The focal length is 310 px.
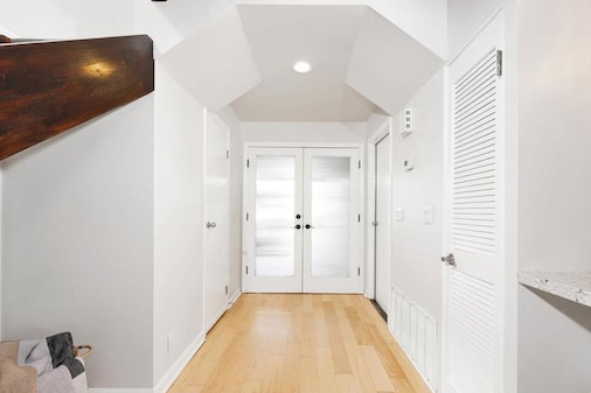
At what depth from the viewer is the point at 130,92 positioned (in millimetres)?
1696

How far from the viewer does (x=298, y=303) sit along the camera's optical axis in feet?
11.8

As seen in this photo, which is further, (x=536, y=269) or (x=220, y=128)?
(x=220, y=128)

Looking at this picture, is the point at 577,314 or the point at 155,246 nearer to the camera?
the point at 577,314

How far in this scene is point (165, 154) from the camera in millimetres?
1936

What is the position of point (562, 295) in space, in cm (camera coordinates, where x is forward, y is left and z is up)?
(93, -83, -31)

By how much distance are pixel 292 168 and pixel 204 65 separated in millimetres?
2139

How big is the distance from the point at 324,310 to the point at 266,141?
2266mm

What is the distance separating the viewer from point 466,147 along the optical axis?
1.57m

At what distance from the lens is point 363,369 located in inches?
81.1

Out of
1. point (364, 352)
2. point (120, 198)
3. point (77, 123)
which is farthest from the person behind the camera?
point (364, 352)

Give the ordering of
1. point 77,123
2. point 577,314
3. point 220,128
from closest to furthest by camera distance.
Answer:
point 577,314
point 77,123
point 220,128

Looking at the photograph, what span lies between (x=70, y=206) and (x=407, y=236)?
2.18m

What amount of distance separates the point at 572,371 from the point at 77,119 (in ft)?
7.57

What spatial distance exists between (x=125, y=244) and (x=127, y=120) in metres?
0.69

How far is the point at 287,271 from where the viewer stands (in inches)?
161

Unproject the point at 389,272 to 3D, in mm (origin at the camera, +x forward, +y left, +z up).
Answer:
(2743, -850, -690)

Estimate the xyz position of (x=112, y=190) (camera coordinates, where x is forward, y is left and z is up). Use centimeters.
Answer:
(175, 101, 3)

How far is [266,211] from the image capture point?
13.6 feet

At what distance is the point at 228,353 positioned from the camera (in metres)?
2.31

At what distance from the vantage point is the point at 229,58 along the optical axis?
2.30 meters

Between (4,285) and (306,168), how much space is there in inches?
124

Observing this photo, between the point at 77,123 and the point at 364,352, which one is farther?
the point at 364,352
